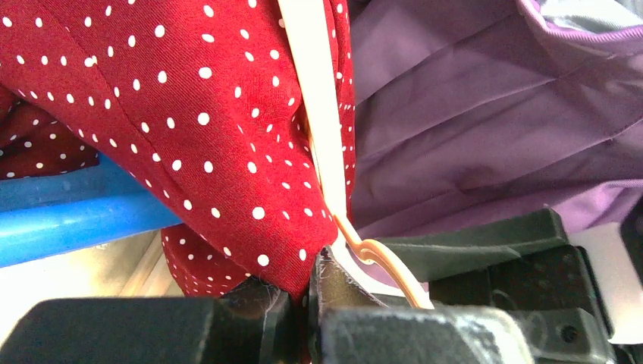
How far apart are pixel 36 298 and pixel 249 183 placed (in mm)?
216

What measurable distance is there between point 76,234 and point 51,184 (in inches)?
3.07

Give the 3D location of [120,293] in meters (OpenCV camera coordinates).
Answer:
(-0.156, 0.082, 0.245)

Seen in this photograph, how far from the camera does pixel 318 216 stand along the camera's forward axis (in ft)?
0.369

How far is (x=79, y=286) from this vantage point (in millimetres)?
227

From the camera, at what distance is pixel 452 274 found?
8.41 inches

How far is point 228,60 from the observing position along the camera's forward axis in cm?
9.1

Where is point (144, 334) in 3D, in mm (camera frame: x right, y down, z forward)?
(-17, 14, 31)

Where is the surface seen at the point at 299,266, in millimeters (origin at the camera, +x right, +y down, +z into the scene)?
(-8, 24, 97)

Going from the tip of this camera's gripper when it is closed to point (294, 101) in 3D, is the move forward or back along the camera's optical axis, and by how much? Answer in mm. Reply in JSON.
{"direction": "back", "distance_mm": 40}

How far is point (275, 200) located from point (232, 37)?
4.8 cm

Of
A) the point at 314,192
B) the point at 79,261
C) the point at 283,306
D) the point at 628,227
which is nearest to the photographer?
the point at 283,306

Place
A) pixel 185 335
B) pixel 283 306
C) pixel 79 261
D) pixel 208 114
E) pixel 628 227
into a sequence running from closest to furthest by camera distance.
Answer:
pixel 185 335, pixel 283 306, pixel 208 114, pixel 628 227, pixel 79 261

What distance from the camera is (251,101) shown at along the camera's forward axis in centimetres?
9.8

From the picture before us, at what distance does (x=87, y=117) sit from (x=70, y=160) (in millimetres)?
99

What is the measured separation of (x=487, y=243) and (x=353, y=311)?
18.2 cm

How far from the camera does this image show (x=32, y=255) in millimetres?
113

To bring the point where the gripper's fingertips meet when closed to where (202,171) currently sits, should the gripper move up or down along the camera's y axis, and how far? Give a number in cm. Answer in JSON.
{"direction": "up", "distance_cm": 2.9}

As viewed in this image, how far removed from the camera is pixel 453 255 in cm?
19.7

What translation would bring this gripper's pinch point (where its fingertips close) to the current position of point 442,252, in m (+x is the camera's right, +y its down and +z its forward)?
(0.077, 0.016, 0.047)

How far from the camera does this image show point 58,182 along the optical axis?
17.5cm

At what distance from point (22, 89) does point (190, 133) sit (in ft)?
0.234

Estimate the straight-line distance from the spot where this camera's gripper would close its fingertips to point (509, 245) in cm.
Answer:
11.7

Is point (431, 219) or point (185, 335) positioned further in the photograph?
point (431, 219)

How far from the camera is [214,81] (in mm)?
89

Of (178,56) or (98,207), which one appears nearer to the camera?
(178,56)

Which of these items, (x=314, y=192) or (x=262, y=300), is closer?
(x=262, y=300)
